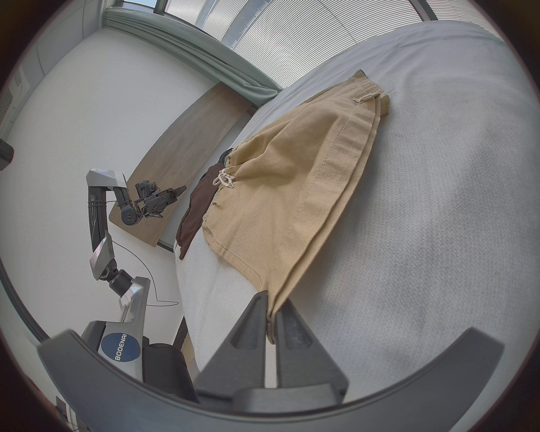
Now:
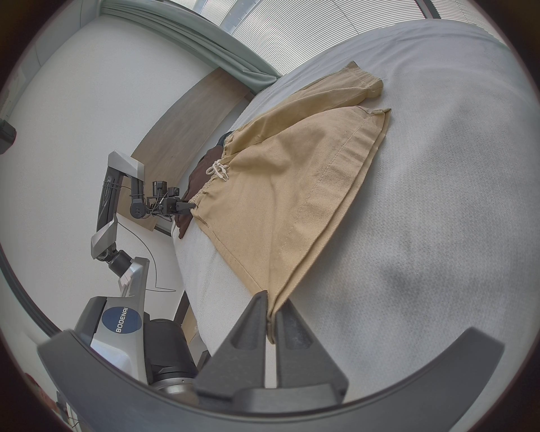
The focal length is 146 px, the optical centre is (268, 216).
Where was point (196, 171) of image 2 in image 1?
[198, 188]
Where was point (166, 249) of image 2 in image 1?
[168, 265]
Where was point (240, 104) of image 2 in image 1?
[243, 119]
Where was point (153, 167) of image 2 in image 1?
[156, 183]
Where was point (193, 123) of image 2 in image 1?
[196, 138]
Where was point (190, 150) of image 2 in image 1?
[193, 165]
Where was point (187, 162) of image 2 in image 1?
[190, 178]
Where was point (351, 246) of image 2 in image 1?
[358, 316]
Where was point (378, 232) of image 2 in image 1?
[390, 302]
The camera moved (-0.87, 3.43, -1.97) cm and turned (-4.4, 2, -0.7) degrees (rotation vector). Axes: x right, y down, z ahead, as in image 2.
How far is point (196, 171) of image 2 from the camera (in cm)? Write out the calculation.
In image 1: (198, 188)
Lens distortion: too large to triangulate
Depth by eye ~ 59.6 cm
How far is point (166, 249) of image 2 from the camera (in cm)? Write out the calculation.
In image 1: (168, 265)
Lens distortion: too large to triangulate
Depth by eye ~ 92.4 cm
